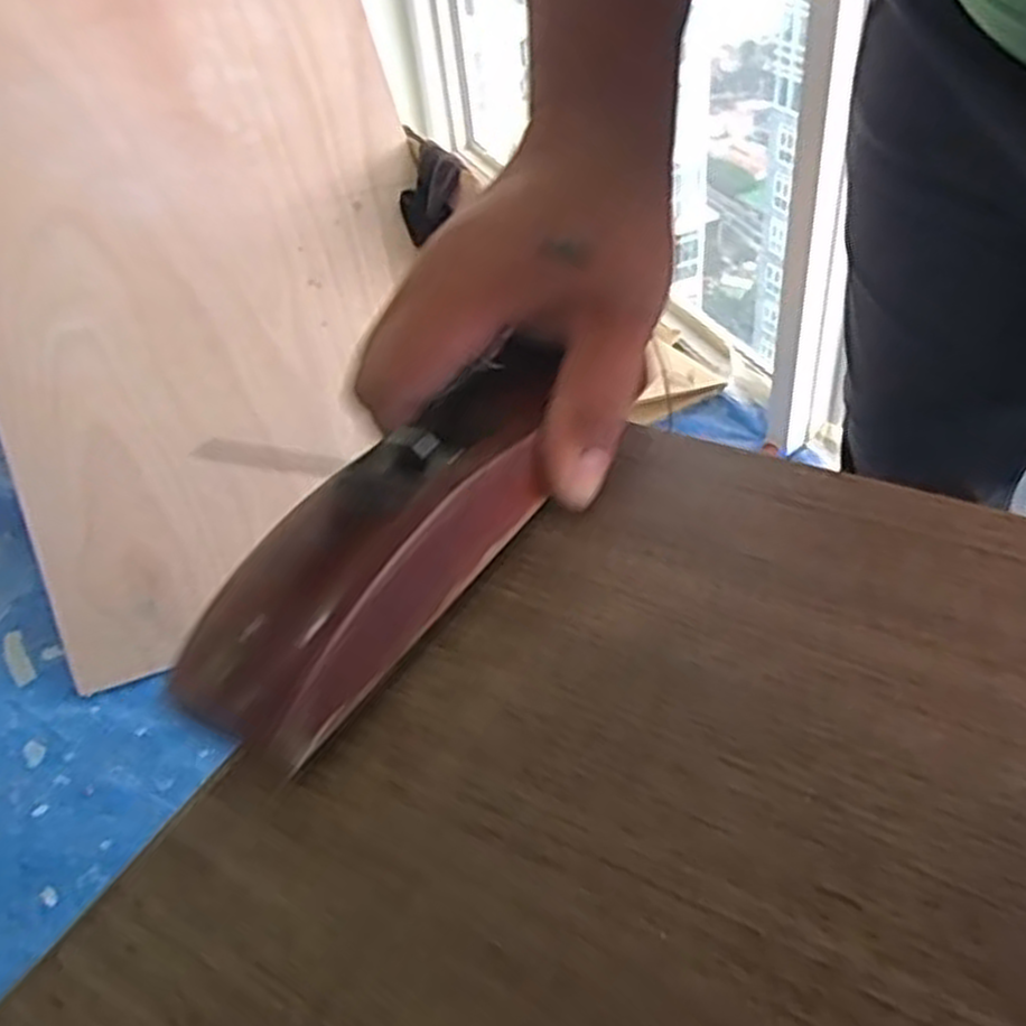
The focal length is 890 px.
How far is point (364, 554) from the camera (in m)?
0.244
